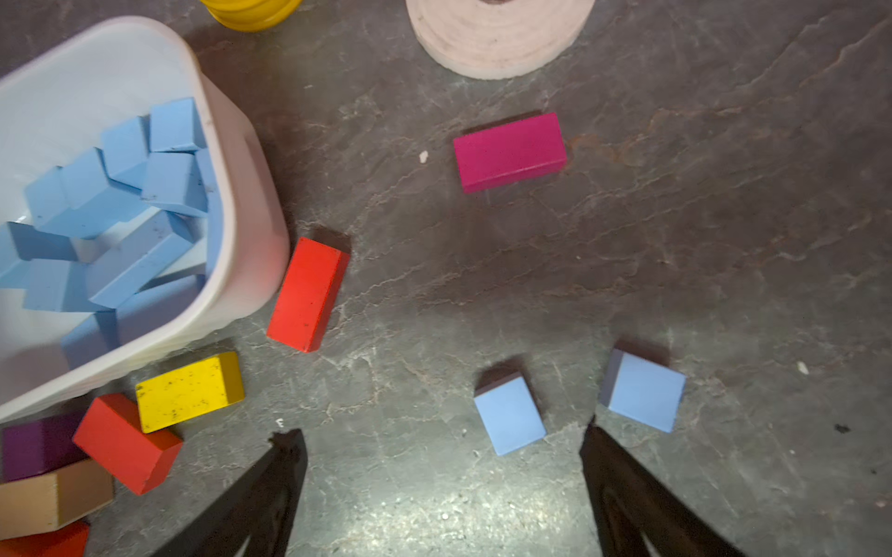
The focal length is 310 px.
Prompt: If you tore the picture into two strips with a vertical tear separating the small blue cube @ x=174, y=124 from the red block @ x=317, y=268, which strip would the red block @ x=317, y=268 be on, the right or left strip?
Response: right

Prompt: Which side of the blue block @ x=642, y=387 is the inner side, facing the small blue cube @ x=174, y=124, in the image, right or left?
Response: left

Prompt: Is this statement false or true: the blue block @ x=642, y=387 is not to the left of the red block @ x=317, y=268?
Response: true

Prompt: Printing this photo line by line beginning at the top, would the blue block @ x=642, y=387 start printing earlier than the red block @ x=317, y=268?
Response: no

